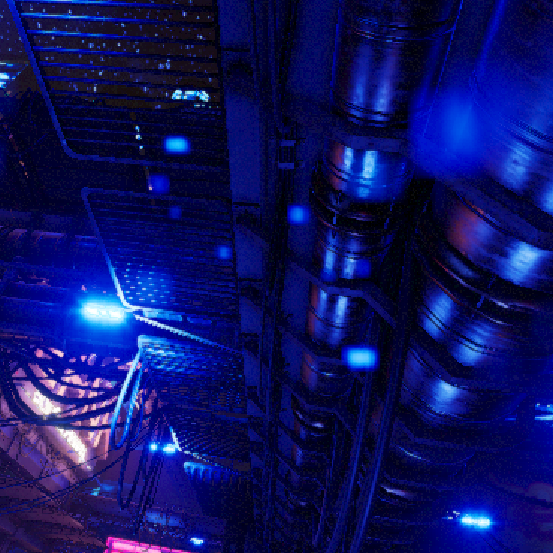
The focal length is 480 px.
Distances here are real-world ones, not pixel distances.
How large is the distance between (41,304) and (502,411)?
13349 millimetres

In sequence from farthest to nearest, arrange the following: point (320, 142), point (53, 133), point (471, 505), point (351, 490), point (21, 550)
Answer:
point (21, 550) > point (471, 505) > point (53, 133) > point (351, 490) > point (320, 142)

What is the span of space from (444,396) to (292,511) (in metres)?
9.33

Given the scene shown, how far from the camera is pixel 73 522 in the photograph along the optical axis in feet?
90.9

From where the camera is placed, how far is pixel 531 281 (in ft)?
12.3

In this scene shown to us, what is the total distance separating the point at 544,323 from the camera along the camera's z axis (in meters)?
4.03

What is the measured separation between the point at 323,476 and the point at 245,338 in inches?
158

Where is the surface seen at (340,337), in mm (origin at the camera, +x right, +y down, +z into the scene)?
(800, 745, 6274)

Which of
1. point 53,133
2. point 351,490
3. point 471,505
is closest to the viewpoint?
point 351,490

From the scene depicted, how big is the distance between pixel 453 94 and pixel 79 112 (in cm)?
1199

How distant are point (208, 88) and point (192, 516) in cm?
3591

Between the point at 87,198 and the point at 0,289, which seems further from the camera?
the point at 0,289

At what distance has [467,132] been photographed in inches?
138

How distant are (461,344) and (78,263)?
1393cm

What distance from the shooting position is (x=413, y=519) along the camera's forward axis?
8.55 metres

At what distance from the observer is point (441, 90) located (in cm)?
447

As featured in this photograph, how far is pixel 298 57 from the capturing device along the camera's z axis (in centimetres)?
439

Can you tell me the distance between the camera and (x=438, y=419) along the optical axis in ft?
19.0

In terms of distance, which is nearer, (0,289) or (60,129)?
(60,129)

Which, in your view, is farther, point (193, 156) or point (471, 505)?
point (471, 505)

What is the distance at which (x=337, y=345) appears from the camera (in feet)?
21.2

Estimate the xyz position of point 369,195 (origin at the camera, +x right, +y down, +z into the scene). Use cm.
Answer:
(84, -76, 435)

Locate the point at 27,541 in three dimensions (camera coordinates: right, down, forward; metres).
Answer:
(-15.59, 16.37, 30.70)
